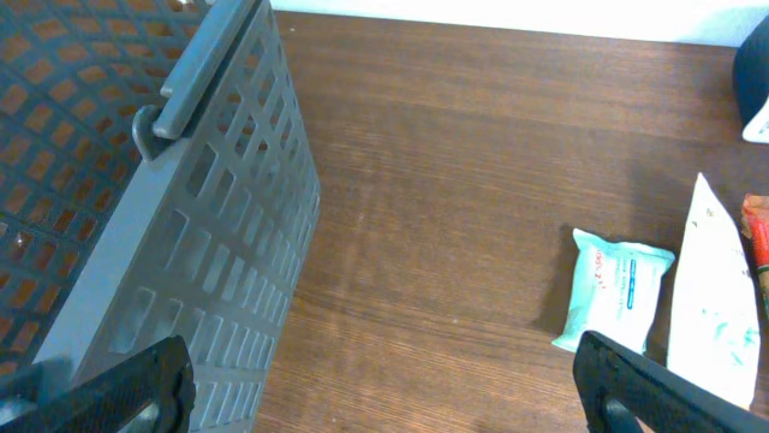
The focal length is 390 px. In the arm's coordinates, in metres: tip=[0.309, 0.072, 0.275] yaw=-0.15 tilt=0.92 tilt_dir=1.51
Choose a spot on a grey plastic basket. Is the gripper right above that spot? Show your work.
Grey plastic basket: pixel (190, 268)
Where the gripper would land: (422, 395)
Offset right in the image ≈ -0.106 m
Offset up in the image ≈ 0.051 m
Image right, in the arm's axes = (cos(yaw), sin(yaw)) = (cos(-0.15), sin(-0.15)) = (0.989, -0.149)
Image up, in the arm's axes = (-sin(yaw), cos(yaw)) = (0.149, 0.989)
Move = offset right · image right + offset up · image up = -0.106 · (0.989, -0.149) + 0.051 · (0.149, 0.989) = (-0.097, 0.066) m
New position = tip + move = (0.309, 0.072) + (-0.097, 0.066) = (0.212, 0.138) m
Length of the move = √((-0.097)² + 0.066²) = 0.117 m
Lined up (within 0.02 m)? 0.117 ≥ 0.02, so no
